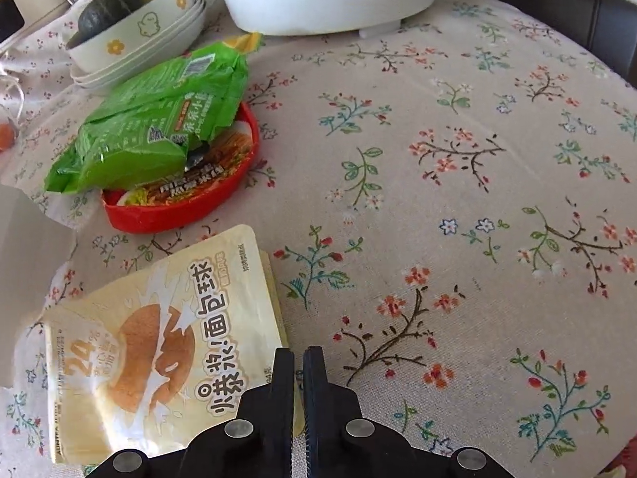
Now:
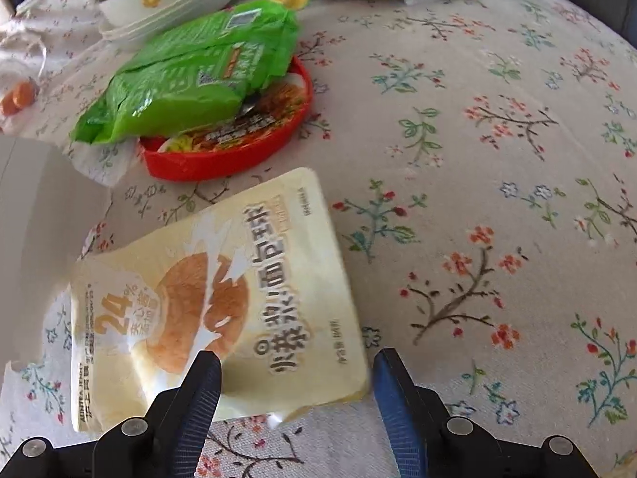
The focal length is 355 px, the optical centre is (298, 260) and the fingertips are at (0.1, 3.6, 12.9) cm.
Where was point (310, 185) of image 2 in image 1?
[249, 241]
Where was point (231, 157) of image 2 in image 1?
[181, 210]
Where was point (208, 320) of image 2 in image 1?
[159, 365]
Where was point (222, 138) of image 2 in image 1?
[175, 190]
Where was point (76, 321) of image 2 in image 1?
[50, 363]
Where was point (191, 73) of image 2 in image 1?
[143, 128]
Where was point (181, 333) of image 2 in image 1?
[136, 376]
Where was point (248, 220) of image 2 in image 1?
[194, 275]
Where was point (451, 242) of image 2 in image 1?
[386, 285]
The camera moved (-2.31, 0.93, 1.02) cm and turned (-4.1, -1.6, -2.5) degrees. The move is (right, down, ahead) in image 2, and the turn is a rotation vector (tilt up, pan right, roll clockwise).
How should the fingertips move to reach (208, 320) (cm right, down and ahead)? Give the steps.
Same point in image 1: (159, 365)
Lens distortion: too large to triangulate
Estimated depth ~ 13.8 cm
Right of the camera = (x - centre x) * depth / focal length = (208 - 298) * 13.8 / 355 = -3.5 cm
Down from the camera = (y - centre y) * depth / focal length = (320 - 260) * 13.8 / 355 = 2.3 cm
From the fingertips = (right, down, depth) - fingertips = (-3.5, 2.3, 13.8) - (0.1, 3.6, 12.9) = (-3.6, -1.3, 0.9) cm
Would the fingertips close on that exact spot? maybe
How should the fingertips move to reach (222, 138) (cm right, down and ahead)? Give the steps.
Same point in image 1: (175, 190)
Lens distortion: too large to triangulate
Estimated depth ~ 18.4 cm
Right of the camera ~ -4.2 cm
Down from the camera ~ -6.7 cm
From the fingertips = (right, down, depth) - fingertips = (-4.2, -6.7, 18.4) - (0.1, 3.6, 12.9) = (-4.3, -10.3, 5.5) cm
Would the fingertips close on that exact spot? no
